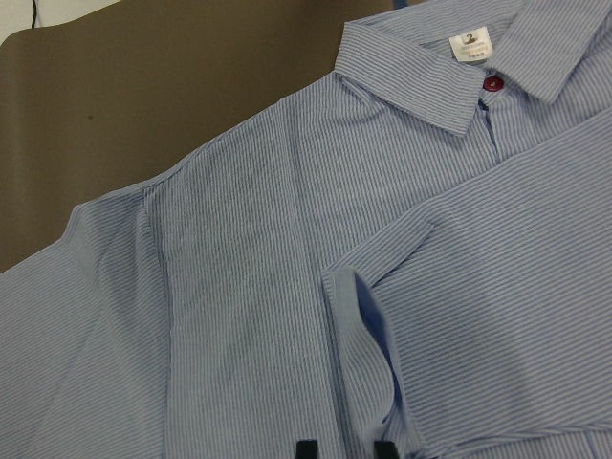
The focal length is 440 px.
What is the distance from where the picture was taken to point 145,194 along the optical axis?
0.34m

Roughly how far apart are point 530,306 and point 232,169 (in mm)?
219

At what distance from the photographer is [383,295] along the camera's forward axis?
276 millimetres

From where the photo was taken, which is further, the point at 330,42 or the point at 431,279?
the point at 330,42

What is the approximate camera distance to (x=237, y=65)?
0.36m

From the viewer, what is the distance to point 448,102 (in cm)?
29.7

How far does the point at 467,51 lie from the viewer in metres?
0.31

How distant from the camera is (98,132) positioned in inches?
14.85

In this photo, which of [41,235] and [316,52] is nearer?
[316,52]

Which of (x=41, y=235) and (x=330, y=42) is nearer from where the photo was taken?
(x=330, y=42)

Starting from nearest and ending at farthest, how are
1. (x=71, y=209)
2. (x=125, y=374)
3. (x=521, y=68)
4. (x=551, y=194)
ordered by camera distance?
(x=551, y=194) → (x=521, y=68) → (x=125, y=374) → (x=71, y=209)

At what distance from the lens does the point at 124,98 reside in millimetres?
380

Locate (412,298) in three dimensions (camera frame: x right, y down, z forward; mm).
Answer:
(65, 43, 271)

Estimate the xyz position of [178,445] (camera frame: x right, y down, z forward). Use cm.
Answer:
(-8.3, 14.0, 28.5)

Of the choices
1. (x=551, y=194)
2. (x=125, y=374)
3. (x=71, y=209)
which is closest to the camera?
(x=551, y=194)

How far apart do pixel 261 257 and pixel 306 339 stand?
65 mm

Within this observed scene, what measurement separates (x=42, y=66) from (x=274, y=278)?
1.045 ft

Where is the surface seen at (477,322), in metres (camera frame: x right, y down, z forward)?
(0.099, 0.055, 0.258)

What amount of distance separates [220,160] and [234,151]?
13 mm

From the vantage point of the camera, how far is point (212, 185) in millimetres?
334

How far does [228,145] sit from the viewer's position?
0.34 metres

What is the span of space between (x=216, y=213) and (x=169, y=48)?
163mm

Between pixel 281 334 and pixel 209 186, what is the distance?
125 millimetres
